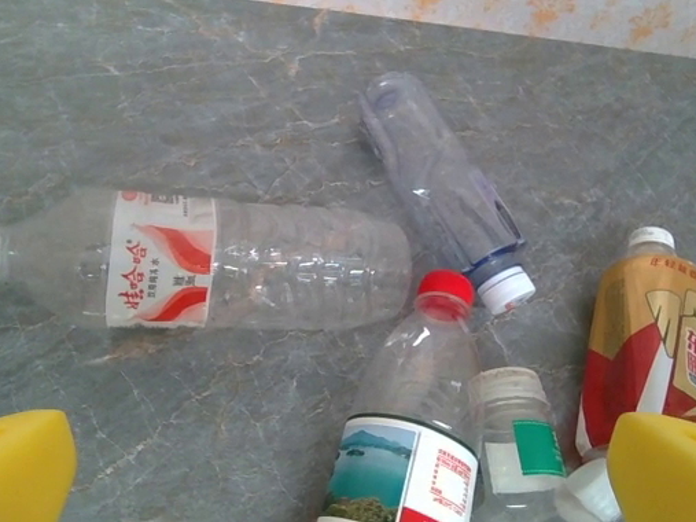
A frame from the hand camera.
If this picture were rotated 90 degrees clockwise, which of the red-and-white labelled bottle @ column 229, row 271 or the red-capped bottle @ column 423, row 415 would be further left? Answer: The red-capped bottle.
If the red-and-white labelled bottle @ column 229, row 271 is to end up where the orange-labelled bottle @ column 651, row 346 is now, must it go right or left in the camera view? Answer: Right.
In image terms, which way, right or left, should the gripper shift to go from the red-and-white labelled bottle @ column 229, row 271 over to the orange-labelled bottle @ column 651, row 346? Answer: Right.
The green-labelled bottle @ column 516, row 456 should sit in the middle of the final image. Adding canvas is not allowed, only trimming: which side, right or left? Answer: Left.
Would turning the camera left swing it away from or toward the green-labelled bottle @ column 516, row 456? Answer: Away from.
If this image were a map with north pointing up, which of the red-and-white labelled bottle @ column 229, row 271 or the green-labelled bottle @ column 516, row 456 would lie further north? Answer: The red-and-white labelled bottle.
